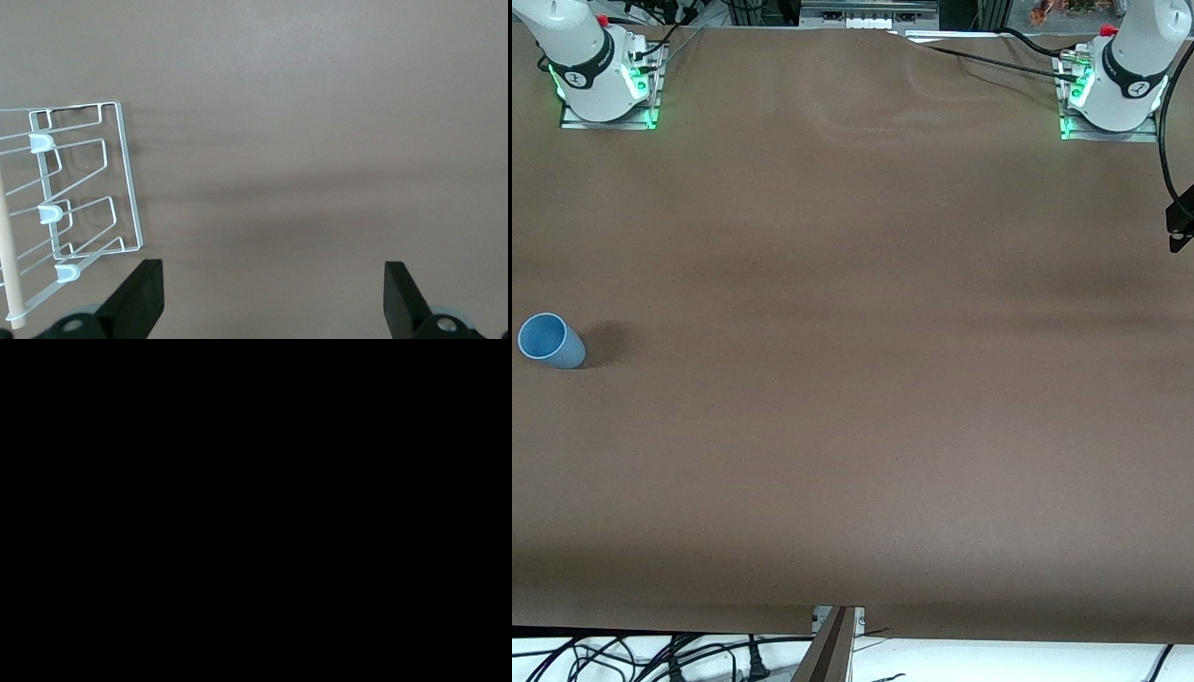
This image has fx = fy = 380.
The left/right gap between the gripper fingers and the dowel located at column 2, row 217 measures 303 mm to the left.
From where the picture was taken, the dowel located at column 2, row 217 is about 391 mm away.
